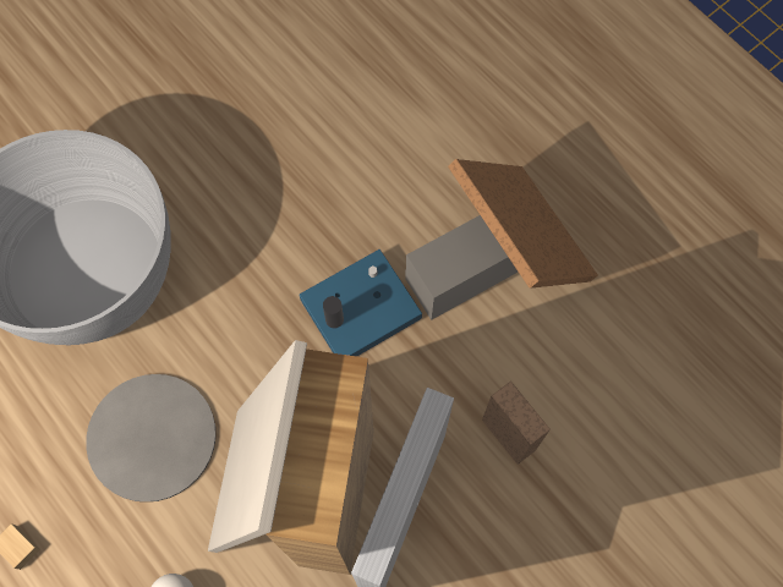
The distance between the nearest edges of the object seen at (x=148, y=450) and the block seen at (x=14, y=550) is 6.6 cm.
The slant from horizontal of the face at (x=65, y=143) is 86 degrees.
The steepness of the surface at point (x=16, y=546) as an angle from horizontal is 0 degrees.
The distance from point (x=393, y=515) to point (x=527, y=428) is 12.8 cm.
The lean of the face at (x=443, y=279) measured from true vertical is 90 degrees.
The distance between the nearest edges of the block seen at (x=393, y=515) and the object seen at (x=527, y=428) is 3.3 cm.
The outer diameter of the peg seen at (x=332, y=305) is 1.5 cm.
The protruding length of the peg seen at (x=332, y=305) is 3.6 cm.
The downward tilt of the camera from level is 70 degrees.
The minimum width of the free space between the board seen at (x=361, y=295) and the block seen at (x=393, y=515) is 7.9 cm.
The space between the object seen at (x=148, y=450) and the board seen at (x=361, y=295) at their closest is 10.8 cm.
